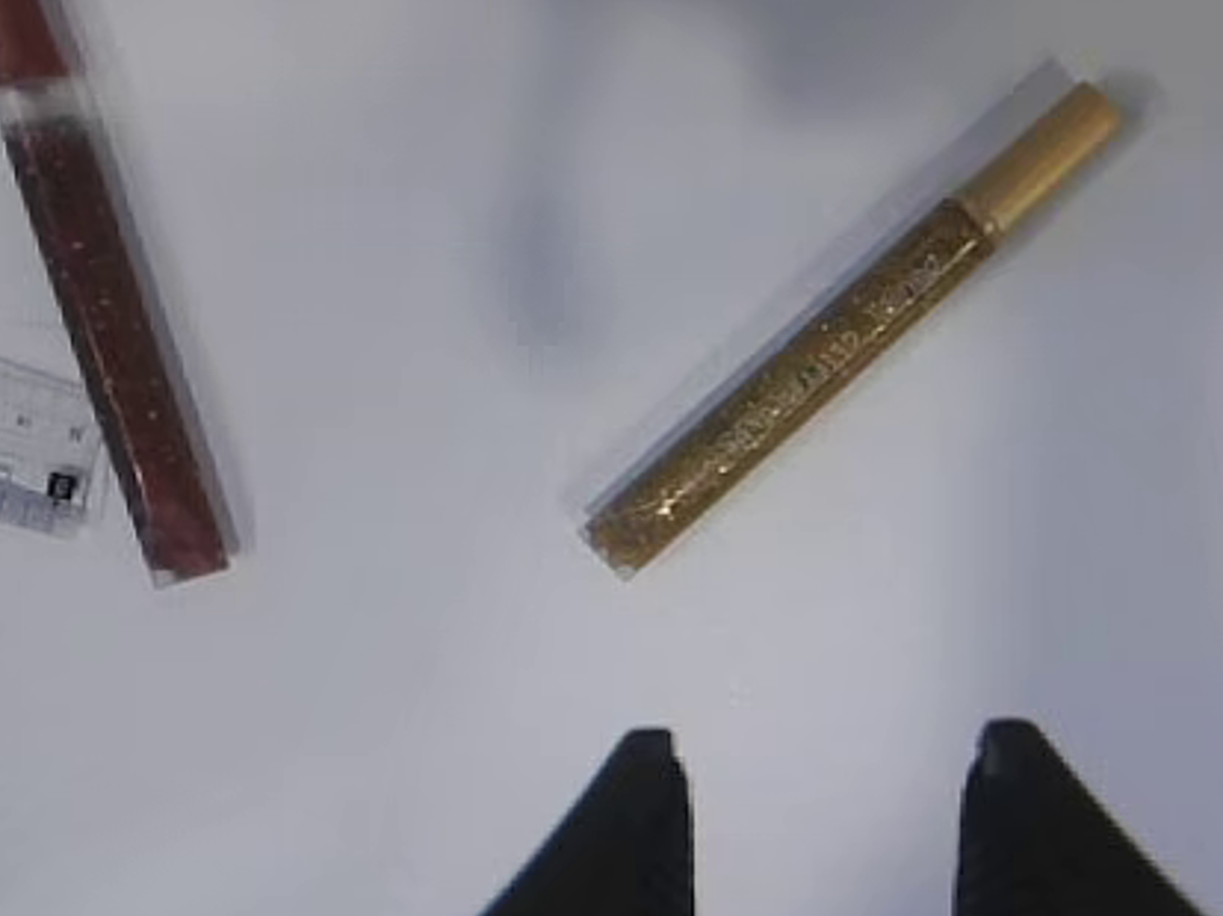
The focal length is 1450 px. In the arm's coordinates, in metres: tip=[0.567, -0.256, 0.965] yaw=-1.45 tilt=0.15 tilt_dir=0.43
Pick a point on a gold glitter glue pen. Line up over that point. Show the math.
Gold glitter glue pen: pixel (946, 246)
Spot straight below the gripper: (839, 359)
Gap right in the picture: about 0.020 m
Gap up in the picture: about 0.022 m
Picture right, in the arm's axes = (cos(yaw), sin(yaw)) = (cos(-1.45), sin(-1.45)) = (0.121, -0.993)
Picture up, in the arm's axes = (-sin(yaw), cos(yaw)) = (0.993, 0.121)
Move = gap right * picture right + gap up * picture up = 0.020 * (0.121, -0.993) + 0.022 * (0.993, 0.121) = (0.024, -0.017) m
Goal = tip + move = (0.567, -0.256) + (0.024, -0.017) = (0.591, -0.273) m
Distance to move = sqrt(0.024^2 + (-0.017)^2) = 0.029 m
Lined up to begin with (within 0.02 m)? 0.029 >= 0.02, so no
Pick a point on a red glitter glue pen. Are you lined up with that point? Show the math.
Red glitter glue pen: pixel (39, 98)
Spot straight below the gripper: (839, 359)
Gap right in the picture: about -0.150 m
Gap up in the picture: about 0.047 m
Picture right, in the arm's axes = (cos(yaw), sin(yaw)) = (cos(-1.45), sin(-1.45)) = (0.121, -0.993)
Picture up, in the arm's axes = (-sin(yaw), cos(yaw)) = (0.993, 0.121)
Move = gap right * picture right + gap up * picture up = -0.150 * (0.121, -0.993) + 0.047 * (0.993, 0.121) = (0.029, 0.155) m
Goal = tip + move = (0.567, -0.256) + (0.029, 0.155) = (0.596, -0.101) m
Distance to move = sqrt(0.029^2 + 0.155^2) = 0.158 m
Lined up (within 0.02 m)? 0.158 >= 0.02, so no
